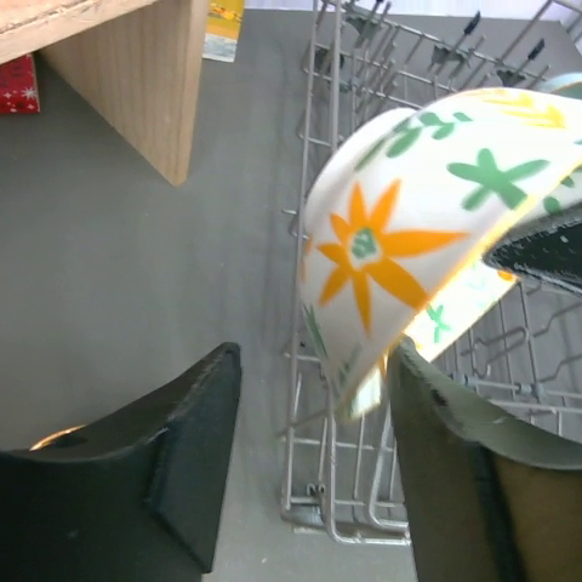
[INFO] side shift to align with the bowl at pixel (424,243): Right by 2 centimeters.
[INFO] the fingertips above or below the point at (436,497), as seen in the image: Above.
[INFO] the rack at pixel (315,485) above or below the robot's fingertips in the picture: Below.
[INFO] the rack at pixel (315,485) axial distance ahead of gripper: 4 centimeters.
